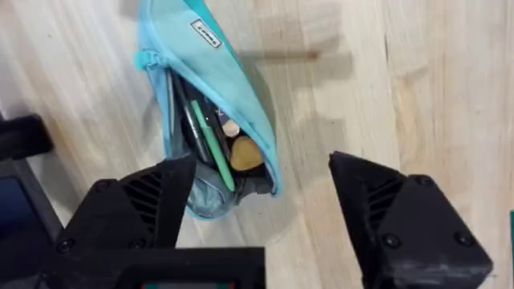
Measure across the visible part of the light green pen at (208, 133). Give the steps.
True size ≈ 11.1 cm
Edges: (195, 100), (233, 191)
Apparent size = √((233 − 195)² + (191 − 100)²) = 99 px
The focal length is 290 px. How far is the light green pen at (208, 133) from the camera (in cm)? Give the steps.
Distance = focal length × true size / apparent size = 290 × 11.1 / 99 = 32.5 cm
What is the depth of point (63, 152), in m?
0.357
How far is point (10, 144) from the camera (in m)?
0.311
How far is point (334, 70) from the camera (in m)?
0.340
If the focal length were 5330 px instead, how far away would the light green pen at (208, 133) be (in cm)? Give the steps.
Distance = focal length × true size / apparent size = 5330 × 11.1 / 99 = 597.6 cm
